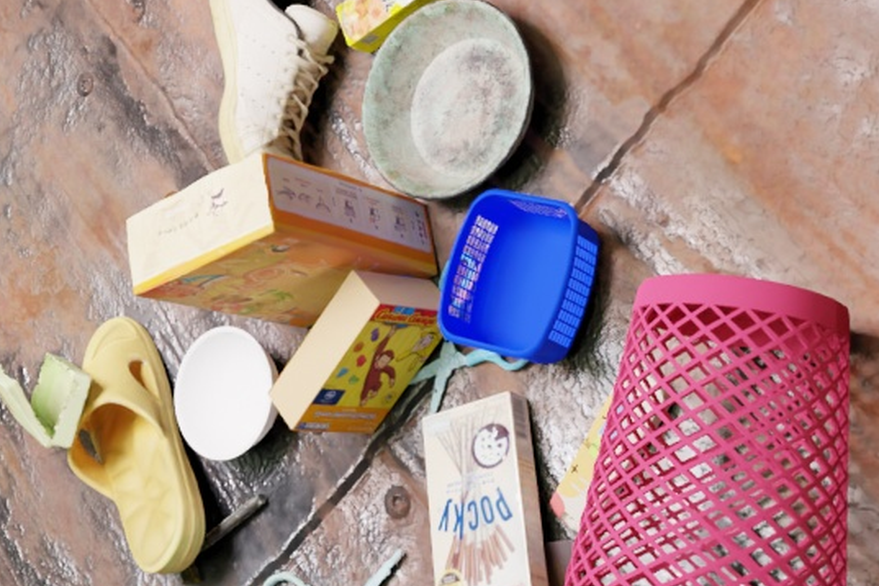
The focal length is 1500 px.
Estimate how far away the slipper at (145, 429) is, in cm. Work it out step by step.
Edges: (104, 322), (176, 574)
Actual span across the line of sight ≈ 22.8 cm
Span in the image = √((176 − 104)² + (574 − 322)²) = 262 px
Distance = focal length × actual span ÷ span in the image = 1500 × 22.8 ÷ 262 = 130.5 cm
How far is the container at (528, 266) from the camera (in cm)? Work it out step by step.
Edges: (541, 196), (499, 355)
Actual span across the line of sight ≈ 11.7 cm
Span in the image = √((541 − 499)² + (355 − 196)²) = 164 px
Distance = focal length × actual span ÷ span in the image = 1500 × 11.7 ÷ 164 = 107.0 cm
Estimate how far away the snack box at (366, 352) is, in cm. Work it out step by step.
Edges: (419, 278), (309, 431)
Actual span across the line of sight ≈ 14.3 cm
Span in the image = √((419 − 309)² + (431 − 278)²) = 188 px
Distance = focal length × actual span ÷ span in the image = 1500 × 14.3 ÷ 188 = 114.1 cm
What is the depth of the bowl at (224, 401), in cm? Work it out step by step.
Edges: (224, 325), (224, 461)
Actual span across the line of sight ≈ 11.4 cm
Span in the image = 461 − 325 = 136 px
Distance = focal length × actual span ÷ span in the image = 1500 × 11.4 ÷ 136 = 125.7 cm
